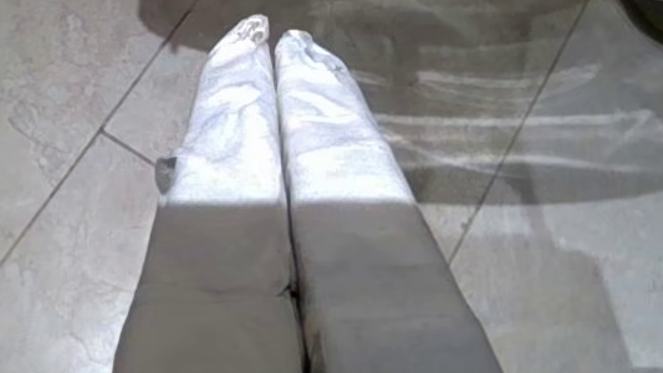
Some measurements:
In three-dimensional space, how far apart are the surface at (659, 149) and the surface at (659, 214), in cm? Number only.

6.3

what is distance between the surface at (30, 354) and the surface at (55, 173)
[cm] Number only.

16.2

How far off is the surface at (460, 200) from whoever took this picture, in cm? Number only.

77.0

